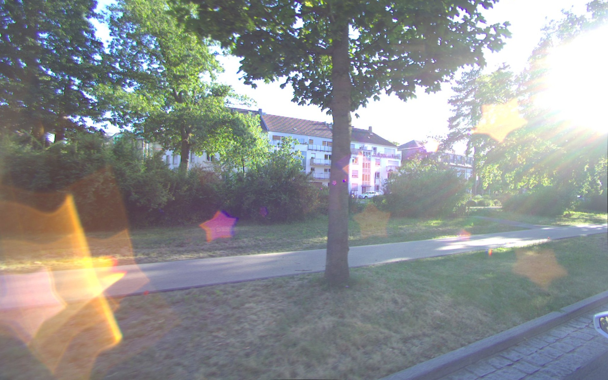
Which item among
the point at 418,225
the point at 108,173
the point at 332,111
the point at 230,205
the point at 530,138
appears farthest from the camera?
the point at 530,138

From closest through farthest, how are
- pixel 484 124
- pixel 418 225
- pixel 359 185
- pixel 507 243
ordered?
1. pixel 507 243
2. pixel 418 225
3. pixel 484 124
4. pixel 359 185

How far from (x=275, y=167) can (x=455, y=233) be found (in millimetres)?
6300

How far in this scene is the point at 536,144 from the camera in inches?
942

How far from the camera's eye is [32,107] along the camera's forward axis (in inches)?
975

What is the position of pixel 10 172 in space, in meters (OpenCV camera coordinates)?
(-6.69, -0.43, 7.04)

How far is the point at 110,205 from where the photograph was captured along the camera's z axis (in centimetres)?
826

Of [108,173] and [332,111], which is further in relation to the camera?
[108,173]

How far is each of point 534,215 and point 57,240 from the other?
20361 mm

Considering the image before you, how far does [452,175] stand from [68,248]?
15259 mm

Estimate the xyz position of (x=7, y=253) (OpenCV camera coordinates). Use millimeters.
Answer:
(-5410, 1063, 5635)

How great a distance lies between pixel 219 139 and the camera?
130 ft

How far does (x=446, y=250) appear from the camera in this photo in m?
7.06

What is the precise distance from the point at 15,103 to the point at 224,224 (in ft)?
99.8

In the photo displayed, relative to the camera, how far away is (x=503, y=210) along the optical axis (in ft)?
58.6

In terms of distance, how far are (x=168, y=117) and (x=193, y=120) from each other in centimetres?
249

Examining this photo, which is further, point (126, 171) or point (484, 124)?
point (484, 124)

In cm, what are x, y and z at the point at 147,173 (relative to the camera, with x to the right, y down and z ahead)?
(-407, -46, 799)

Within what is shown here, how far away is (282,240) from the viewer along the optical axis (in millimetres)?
7928

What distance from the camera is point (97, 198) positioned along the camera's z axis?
792 cm

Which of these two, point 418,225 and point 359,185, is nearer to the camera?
point 418,225

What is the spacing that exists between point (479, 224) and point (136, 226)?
1237cm

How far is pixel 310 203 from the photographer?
11.9 metres
